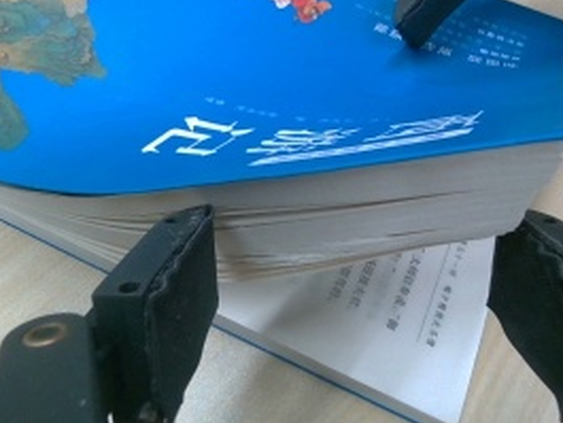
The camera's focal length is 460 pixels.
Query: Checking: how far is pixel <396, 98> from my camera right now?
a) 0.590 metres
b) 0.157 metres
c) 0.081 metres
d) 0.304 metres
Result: b
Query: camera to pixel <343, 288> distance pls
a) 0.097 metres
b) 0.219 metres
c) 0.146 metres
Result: c
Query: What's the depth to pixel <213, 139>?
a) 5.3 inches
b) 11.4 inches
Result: a
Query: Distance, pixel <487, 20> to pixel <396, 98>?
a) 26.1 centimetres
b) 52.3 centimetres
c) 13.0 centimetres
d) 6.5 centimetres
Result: d
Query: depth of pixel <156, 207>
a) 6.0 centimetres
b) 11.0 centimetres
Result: b
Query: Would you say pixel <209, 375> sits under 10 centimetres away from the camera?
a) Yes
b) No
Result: b
